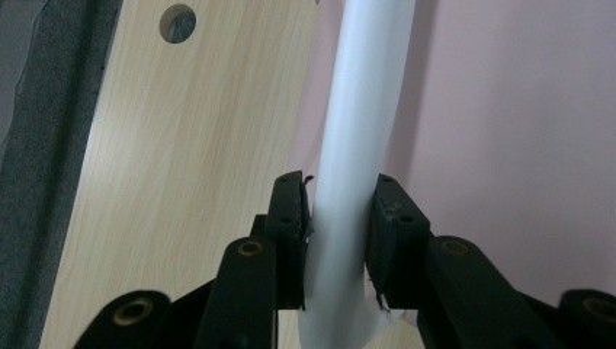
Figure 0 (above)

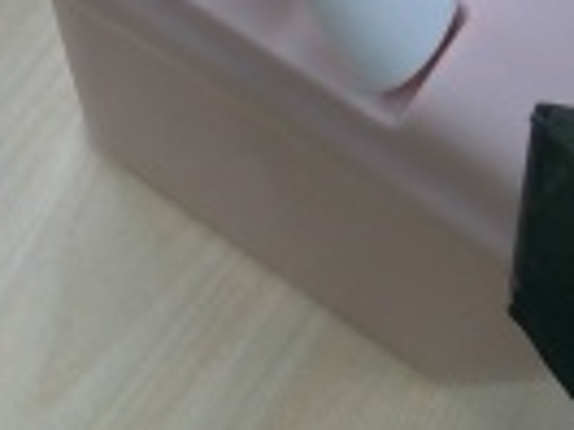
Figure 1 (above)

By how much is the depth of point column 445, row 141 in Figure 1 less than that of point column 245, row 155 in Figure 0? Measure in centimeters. 20.4 centimeters
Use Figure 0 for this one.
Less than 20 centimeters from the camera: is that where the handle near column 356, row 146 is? yes
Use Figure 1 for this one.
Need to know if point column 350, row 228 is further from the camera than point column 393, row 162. yes
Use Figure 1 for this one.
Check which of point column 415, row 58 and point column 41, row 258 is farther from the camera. point column 41, row 258
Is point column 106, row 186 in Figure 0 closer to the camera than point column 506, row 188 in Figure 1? no
